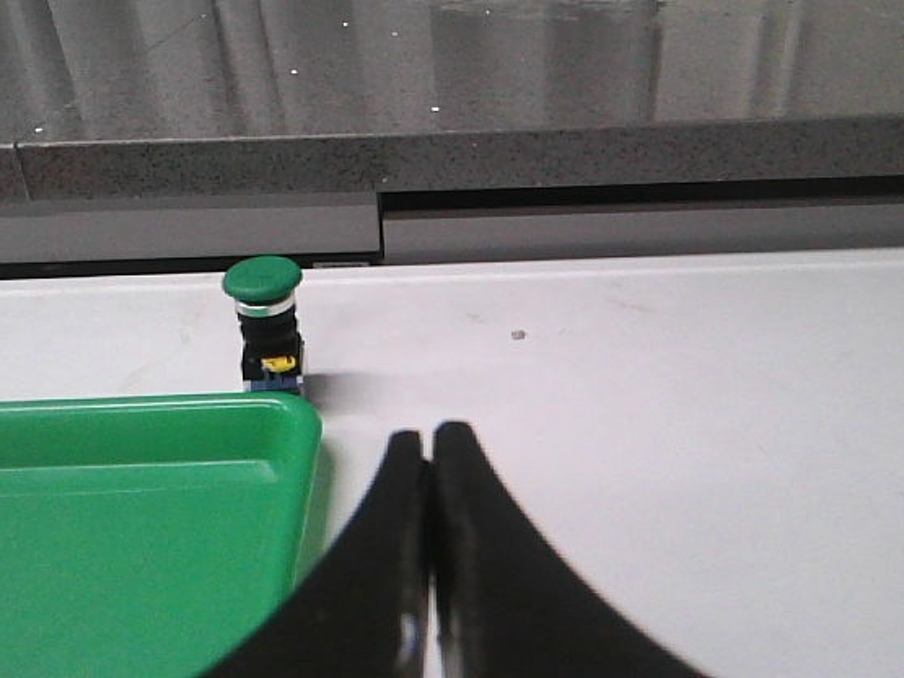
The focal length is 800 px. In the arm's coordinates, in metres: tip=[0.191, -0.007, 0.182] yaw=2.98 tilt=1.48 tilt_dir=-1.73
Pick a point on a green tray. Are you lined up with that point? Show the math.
Green tray: at (105, 421)
Going straight down, the gripper lands: below the picture
Gap right in the picture ≈ -0.163 m
Gap up in the picture ≈ 0.222 m
Picture right, in the arm's axes = (cos(yaw), sin(yaw)) = (cos(2.98), sin(2.98)) = (-0.987, 0.161)
Picture up, in the arm's axes = (-sin(yaw), cos(yaw)) = (-0.161, -0.987)
Move = gap right × picture right + gap up × picture up = -0.163 × (-0.987, 0.161) + 0.222 × (-0.161, -0.987) = (0.125, -0.245) m
Target = tip + move = (0.191, -0.007) + (0.125, -0.245) = (0.316, -0.252) m
Distance to move = √(0.125² + (-0.245)²) = 0.275 m
Lined up (within 0.02 m)? 0.275 ≥ 0.02, so no
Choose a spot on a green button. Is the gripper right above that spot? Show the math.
Green button: at (264, 323)
Going straight down, the gripper lands: below the picture
Gap right in the picture ≈ -0.087 m
Gap up in the picture ≈ 0.248 m
Picture right, in the arm's axes = (cos(yaw), sin(yaw)) = (cos(2.98), sin(2.98)) = (-0.987, 0.161)
Picture up, in the arm's axes = (-sin(yaw), cos(yaw)) = (-0.161, -0.987)
Move = gap right × picture right + gap up × picture up = -0.087 × (-0.987, 0.161) + 0.248 × (-0.161, -0.987) = (0.046, -0.259) m
Target = tip + move = (0.191, -0.007) + (0.046, -0.259) = (0.237, -0.266) m
Distance to move = √(0.046² + (-0.259)²) = 0.263 m
Lined up (within 0.02 m)? 0.263 ≥ 0.02, so no
